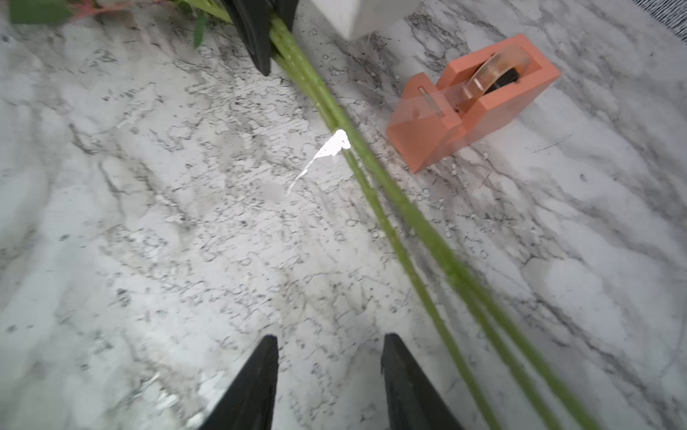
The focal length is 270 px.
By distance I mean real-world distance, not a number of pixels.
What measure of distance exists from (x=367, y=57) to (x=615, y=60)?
0.302 metres

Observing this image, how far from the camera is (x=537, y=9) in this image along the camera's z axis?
1.077 feet

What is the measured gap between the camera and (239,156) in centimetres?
20.2

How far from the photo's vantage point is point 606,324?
0.202 meters

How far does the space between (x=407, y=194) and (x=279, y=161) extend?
10.4 centimetres

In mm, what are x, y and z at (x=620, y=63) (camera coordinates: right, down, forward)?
(321, -164, 314)

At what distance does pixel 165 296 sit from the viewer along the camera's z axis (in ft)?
0.537

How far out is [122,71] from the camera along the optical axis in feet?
0.696

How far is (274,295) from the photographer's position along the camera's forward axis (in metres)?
0.174

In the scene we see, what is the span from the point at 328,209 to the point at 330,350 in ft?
0.289

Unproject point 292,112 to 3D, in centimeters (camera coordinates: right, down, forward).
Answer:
(-4.4, -8.2, 22.1)

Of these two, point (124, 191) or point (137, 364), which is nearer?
point (137, 364)

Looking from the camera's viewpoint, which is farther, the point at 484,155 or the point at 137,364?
the point at 484,155

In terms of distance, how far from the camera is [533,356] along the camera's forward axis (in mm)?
187

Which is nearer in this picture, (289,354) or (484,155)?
(289,354)

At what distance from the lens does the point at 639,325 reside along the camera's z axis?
0.676 ft

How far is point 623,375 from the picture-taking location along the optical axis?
7.56 inches

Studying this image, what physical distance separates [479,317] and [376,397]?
84 mm

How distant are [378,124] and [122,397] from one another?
240 millimetres

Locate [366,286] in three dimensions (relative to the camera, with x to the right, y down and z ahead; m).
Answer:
(0.015, 0.045, 0.185)

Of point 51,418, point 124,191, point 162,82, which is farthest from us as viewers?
point 162,82

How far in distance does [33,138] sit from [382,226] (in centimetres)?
26.4

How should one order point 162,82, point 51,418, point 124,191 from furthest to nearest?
point 162,82 > point 124,191 > point 51,418
